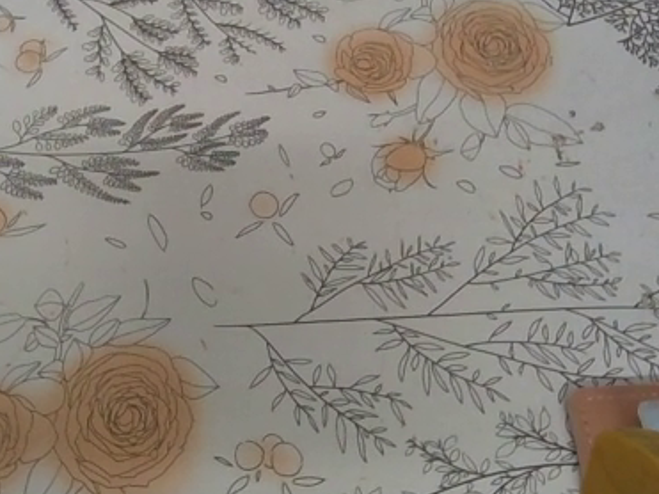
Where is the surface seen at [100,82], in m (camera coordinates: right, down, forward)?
(-0.080, -0.057, 0.233)

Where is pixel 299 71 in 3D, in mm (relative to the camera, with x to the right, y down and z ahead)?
(-11, -61, 241)

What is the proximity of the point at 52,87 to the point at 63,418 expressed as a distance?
0.367ft

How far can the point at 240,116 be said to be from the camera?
0.768 ft

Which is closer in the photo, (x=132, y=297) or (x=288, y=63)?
(x=132, y=297)

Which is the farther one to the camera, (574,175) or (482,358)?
(574,175)

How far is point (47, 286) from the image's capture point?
0.211 m

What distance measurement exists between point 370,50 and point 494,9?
0.158 feet

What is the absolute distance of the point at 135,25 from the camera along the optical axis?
9.48 inches

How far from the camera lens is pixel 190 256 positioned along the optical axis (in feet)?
0.715

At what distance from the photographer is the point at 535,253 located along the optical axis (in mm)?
229

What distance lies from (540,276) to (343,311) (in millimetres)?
62

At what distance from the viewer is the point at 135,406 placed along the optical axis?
0.203m

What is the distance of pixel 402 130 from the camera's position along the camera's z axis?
0.238m

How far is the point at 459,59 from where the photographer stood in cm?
24.8

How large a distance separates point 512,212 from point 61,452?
0.514 feet

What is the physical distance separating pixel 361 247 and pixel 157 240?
0.065m

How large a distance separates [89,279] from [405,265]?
0.325ft

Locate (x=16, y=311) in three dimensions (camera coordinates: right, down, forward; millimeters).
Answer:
(-97, 20, 207)

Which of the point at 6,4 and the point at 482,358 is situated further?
the point at 6,4

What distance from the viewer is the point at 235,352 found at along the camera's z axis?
0.691 ft
